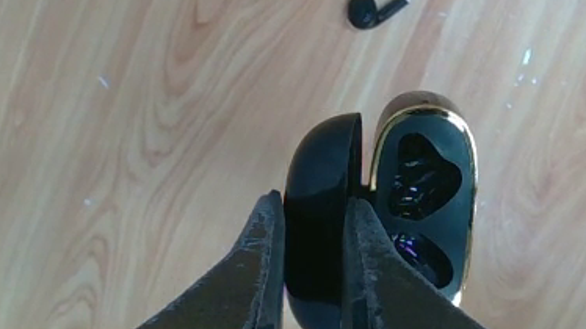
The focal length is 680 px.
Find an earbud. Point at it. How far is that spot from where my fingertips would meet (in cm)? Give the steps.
Where the fingertips would meet: at (317, 210), depth ~ 14.9 cm
Earbud: at (364, 14), depth ~ 34.0 cm
Ahead = object depth - fingertip depth = 34.0 - 14.9 = 19.1 cm
Right of the fingertips ~ 2.2 cm
Down from the fingertips ~ -7.5 cm
Total distance = sqrt(ahead**2 + right**2 + down**2) = sqrt(19.1**2 + 2.2**2 + (-7.5)**2) = 20.6 cm
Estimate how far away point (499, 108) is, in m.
0.359
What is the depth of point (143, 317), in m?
0.372
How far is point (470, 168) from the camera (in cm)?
14.7
